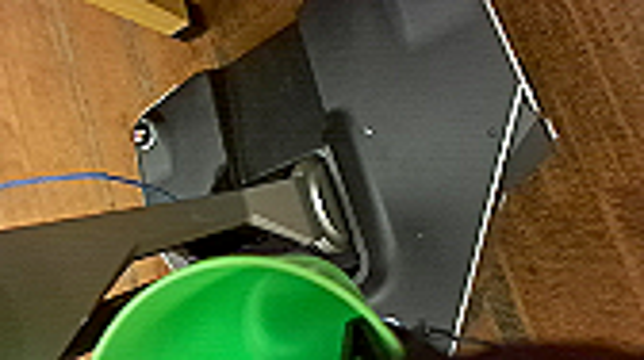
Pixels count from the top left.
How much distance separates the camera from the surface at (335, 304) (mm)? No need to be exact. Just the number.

158

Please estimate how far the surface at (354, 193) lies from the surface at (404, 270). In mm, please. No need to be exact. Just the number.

112

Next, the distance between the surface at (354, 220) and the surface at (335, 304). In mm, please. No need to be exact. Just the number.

288

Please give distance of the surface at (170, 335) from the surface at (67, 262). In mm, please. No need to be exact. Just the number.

80

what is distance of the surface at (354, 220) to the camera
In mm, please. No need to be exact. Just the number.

444

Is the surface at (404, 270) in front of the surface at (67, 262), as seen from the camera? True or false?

False.

